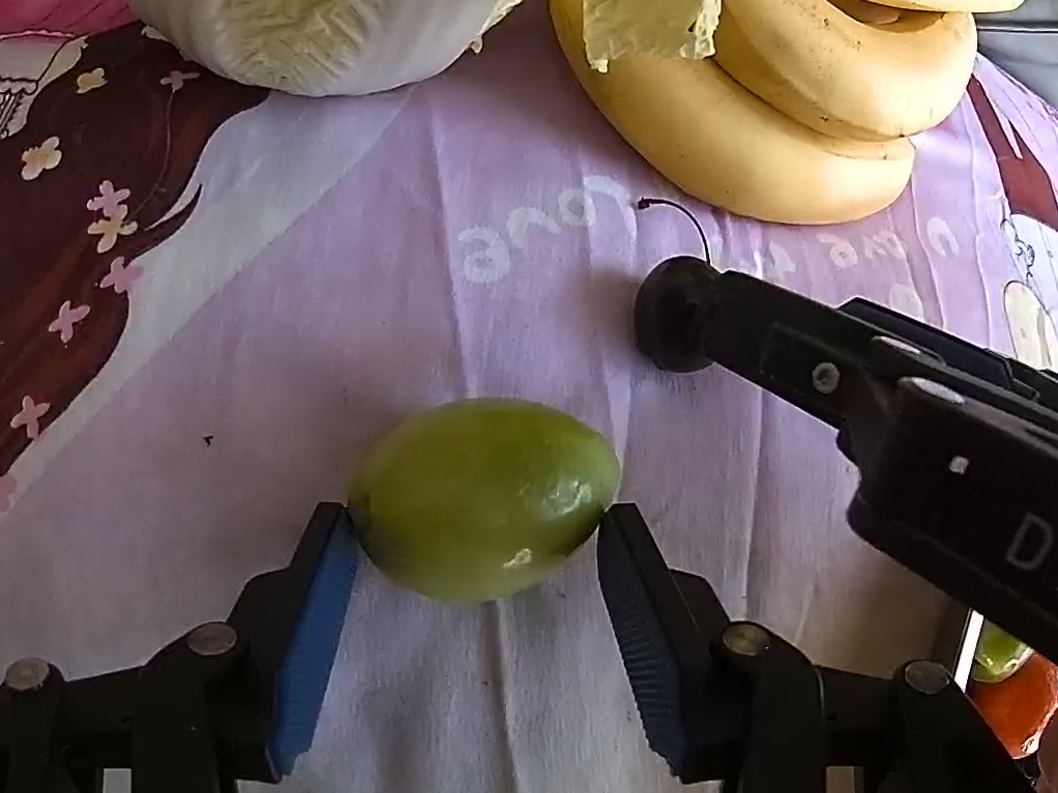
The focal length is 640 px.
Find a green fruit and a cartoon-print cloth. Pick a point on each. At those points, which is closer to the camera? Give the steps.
Green fruit: pixel (471, 498), depth ≈ 10.2 cm
Cartoon-print cloth: pixel (28, 321), depth ≈ 12.6 cm
Compare the depths: 10.2 < 12.6
Closer to the camera: green fruit
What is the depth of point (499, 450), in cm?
10.8
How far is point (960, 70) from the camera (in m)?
0.160
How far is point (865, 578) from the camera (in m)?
0.150
